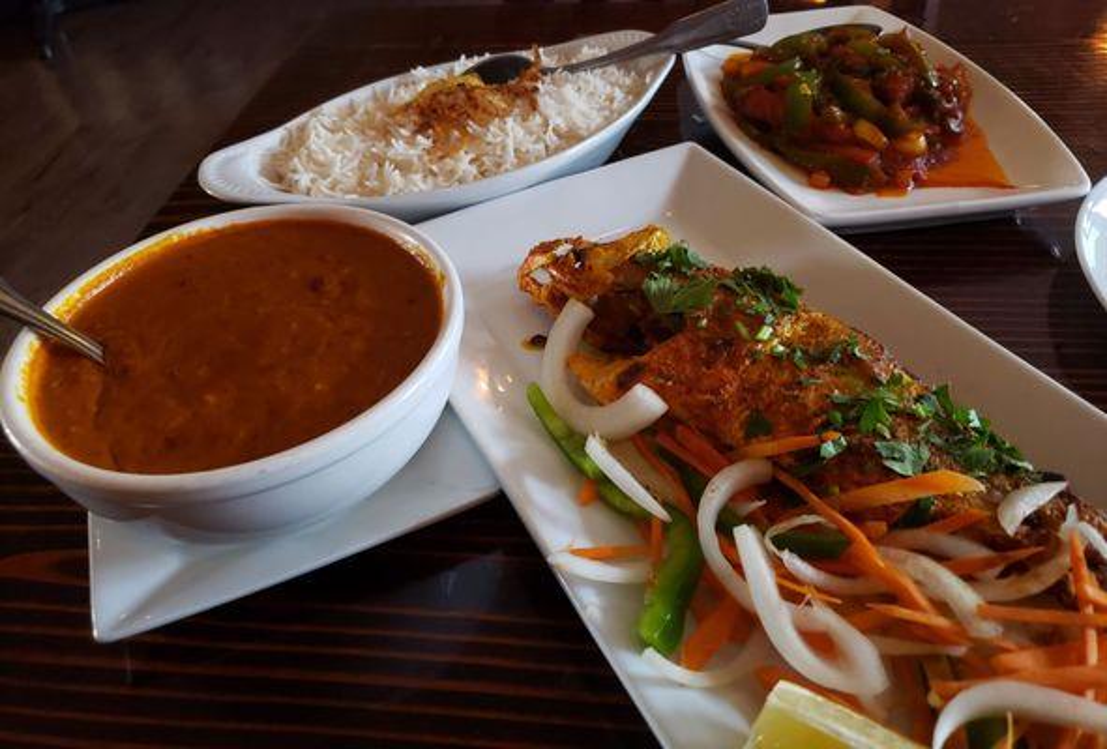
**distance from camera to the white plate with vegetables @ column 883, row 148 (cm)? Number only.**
50.6

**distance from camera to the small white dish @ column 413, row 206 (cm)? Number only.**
47.5

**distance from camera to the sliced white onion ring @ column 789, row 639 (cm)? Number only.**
31.7

